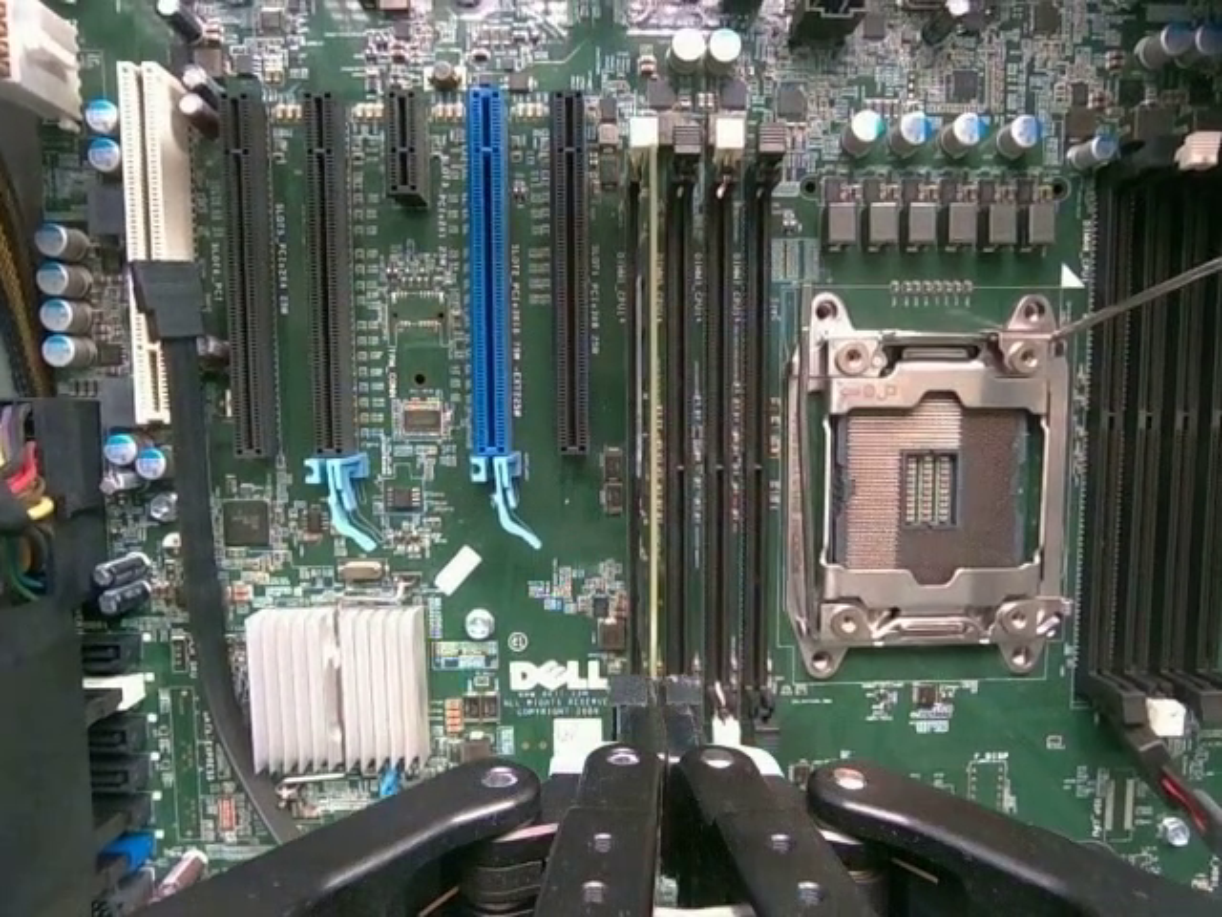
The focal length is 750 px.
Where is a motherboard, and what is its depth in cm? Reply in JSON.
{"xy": [634, 348], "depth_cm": 19.9}
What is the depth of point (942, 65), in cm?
19.6
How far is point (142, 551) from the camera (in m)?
0.201
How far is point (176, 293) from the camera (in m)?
0.176
